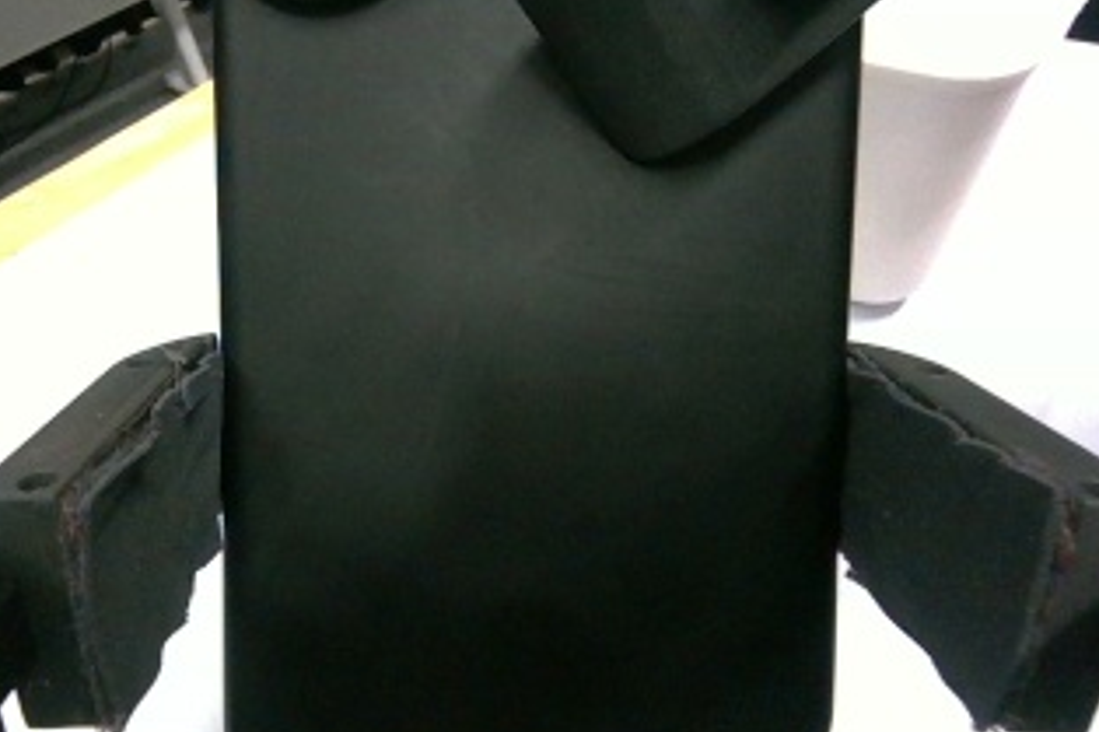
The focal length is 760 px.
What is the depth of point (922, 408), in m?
0.076
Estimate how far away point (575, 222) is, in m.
0.080
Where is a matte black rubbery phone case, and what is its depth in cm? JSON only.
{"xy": [537, 316], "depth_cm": 8.1}
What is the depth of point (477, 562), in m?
0.086
